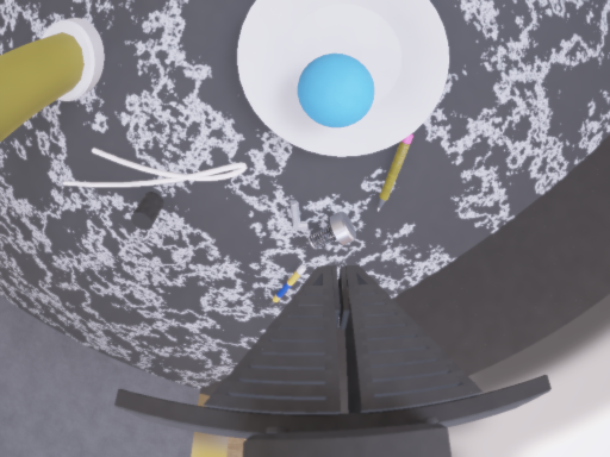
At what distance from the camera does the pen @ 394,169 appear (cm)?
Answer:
29.2 cm
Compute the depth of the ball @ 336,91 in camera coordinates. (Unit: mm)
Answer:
184 mm
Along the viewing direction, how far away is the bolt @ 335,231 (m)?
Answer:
0.322 m
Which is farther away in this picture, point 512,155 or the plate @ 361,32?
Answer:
point 512,155
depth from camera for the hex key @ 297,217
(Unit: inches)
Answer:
13.4 in
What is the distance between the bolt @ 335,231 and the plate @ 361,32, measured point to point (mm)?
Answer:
208 mm
